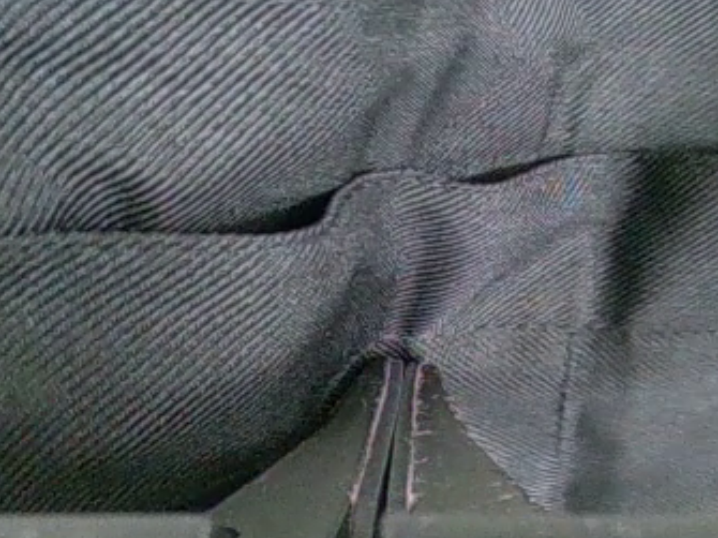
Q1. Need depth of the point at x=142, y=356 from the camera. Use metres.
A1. 0.102 m

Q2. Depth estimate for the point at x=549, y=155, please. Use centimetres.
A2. 13.2 cm

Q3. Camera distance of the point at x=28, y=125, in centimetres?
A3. 9.2 cm

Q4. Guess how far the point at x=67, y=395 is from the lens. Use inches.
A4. 4.0 in

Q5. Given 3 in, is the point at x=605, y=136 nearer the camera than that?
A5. no

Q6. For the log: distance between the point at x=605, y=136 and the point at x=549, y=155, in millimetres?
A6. 10 mm

